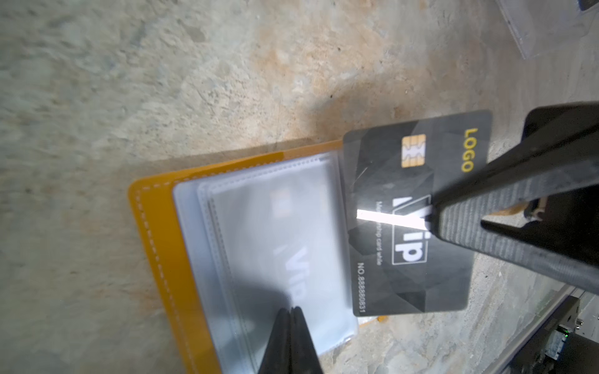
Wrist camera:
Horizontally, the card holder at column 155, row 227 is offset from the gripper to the left.
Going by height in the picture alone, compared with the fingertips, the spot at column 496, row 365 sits lower.
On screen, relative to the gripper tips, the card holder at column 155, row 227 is higher.
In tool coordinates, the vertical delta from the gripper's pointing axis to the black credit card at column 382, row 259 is 1.7 cm up.
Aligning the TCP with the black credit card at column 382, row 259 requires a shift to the right.
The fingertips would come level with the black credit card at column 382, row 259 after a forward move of 1.5 cm.
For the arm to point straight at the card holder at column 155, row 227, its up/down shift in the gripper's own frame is 4.6 cm up.
